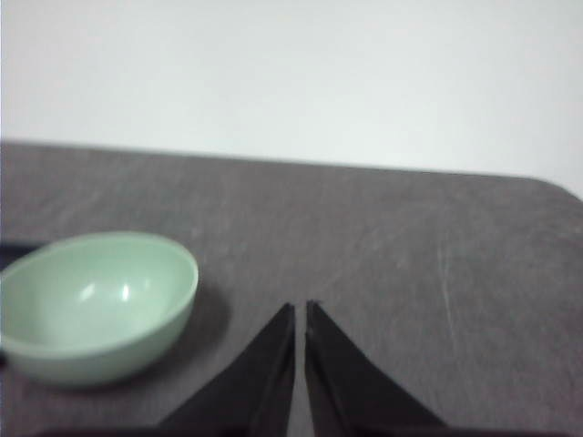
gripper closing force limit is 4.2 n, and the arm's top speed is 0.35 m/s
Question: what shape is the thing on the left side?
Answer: it's rounded, with an oval-looking rim and curved sides.

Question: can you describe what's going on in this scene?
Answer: a pale green bowl sits on the left side of a dark grey surface with faint rows of light specks. behind the surface is a plain white background, and dark parts of what looks like a gripper poke in from the bottom and left edges.

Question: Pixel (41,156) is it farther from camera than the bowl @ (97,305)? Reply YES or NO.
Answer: YES

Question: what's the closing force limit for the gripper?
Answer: 4.2 n

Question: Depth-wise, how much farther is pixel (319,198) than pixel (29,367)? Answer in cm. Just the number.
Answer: 36.3

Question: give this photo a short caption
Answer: pale green bowl on a dark grey surface

